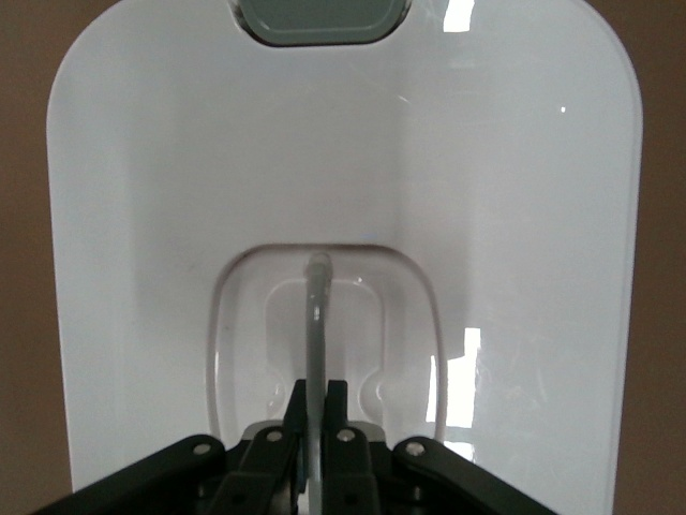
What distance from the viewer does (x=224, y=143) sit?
0.16 m

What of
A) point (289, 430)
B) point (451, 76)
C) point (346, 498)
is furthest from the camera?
point (451, 76)

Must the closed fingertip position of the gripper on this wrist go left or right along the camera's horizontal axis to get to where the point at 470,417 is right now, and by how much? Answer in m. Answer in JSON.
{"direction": "right", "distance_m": 0.060}

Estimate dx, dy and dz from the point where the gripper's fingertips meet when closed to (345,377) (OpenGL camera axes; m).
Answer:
(0.010, 0.015, -0.006)

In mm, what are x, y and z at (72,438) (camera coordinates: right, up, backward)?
(-124, -80, -186)

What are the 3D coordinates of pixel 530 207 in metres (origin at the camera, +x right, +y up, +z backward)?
(0.066, 0.020, -0.149)

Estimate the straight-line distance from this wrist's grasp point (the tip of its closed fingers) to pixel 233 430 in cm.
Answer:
4.4

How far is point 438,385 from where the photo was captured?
165mm

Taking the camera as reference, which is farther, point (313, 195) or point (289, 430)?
point (313, 195)

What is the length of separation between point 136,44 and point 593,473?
24.3 centimetres

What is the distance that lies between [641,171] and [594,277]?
0.141 feet

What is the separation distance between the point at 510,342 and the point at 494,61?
102 mm

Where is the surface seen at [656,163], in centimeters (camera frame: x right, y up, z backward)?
(11.4, 3.6, -15.1)

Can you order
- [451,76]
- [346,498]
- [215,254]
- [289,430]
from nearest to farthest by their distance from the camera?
[346,498] < [289,430] < [451,76] < [215,254]

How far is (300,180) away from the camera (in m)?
0.16

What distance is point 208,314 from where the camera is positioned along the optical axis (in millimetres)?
171

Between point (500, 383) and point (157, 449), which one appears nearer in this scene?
point (500, 383)

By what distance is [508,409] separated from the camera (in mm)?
162

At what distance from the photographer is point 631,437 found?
17.0 centimetres

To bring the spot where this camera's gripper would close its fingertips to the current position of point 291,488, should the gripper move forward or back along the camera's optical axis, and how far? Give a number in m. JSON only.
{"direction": "back", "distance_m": 0.051}

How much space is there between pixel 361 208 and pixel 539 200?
0.06 m

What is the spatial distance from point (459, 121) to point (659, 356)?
0.12m

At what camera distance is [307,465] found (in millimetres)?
128

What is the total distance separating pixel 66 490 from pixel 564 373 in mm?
253

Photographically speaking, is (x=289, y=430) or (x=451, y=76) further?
(x=451, y=76)

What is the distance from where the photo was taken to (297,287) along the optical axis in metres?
0.17

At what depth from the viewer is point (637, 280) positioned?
15.8 centimetres
